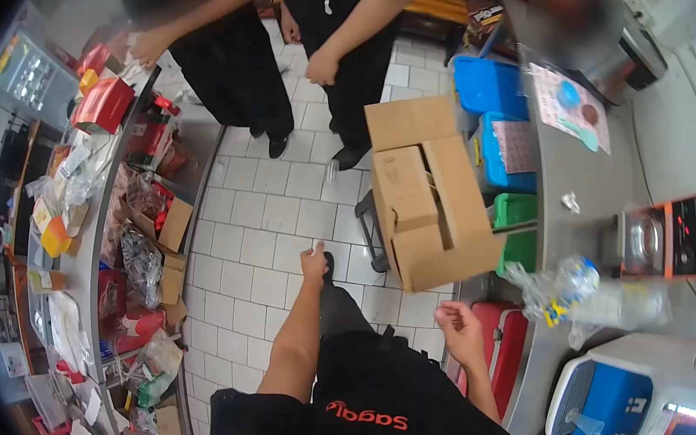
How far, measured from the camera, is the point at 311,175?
57.70 inches

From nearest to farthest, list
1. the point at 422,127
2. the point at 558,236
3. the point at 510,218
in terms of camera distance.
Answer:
the point at 558,236, the point at 422,127, the point at 510,218

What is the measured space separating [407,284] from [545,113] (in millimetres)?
646

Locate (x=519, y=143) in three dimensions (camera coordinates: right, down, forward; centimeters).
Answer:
(76.5, -33.6, 97.9)

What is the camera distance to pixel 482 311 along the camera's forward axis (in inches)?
40.71

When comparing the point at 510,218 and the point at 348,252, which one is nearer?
the point at 510,218

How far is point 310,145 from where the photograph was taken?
148.8 centimetres

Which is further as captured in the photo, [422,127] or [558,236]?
[422,127]

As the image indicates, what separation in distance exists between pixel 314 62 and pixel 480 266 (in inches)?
27.78

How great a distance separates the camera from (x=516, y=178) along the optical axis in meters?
0.972

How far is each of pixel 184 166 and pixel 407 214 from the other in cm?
131.7

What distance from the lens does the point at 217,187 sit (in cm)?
149.7

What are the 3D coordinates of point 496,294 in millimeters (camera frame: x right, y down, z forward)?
(718, 375, 1106)

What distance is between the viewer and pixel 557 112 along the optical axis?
58.5cm

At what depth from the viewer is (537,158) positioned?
57.3 cm

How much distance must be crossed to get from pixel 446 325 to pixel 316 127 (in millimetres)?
1353

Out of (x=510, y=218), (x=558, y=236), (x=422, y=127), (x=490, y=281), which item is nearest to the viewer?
(x=558, y=236)

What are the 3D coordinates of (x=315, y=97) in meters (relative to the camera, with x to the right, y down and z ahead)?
(-0.212, -0.741, 1.525)

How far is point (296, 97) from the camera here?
1.533m

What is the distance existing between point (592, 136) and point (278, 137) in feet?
4.728

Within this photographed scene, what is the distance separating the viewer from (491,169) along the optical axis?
38.06 inches

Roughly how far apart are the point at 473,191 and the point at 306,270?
49.1cm
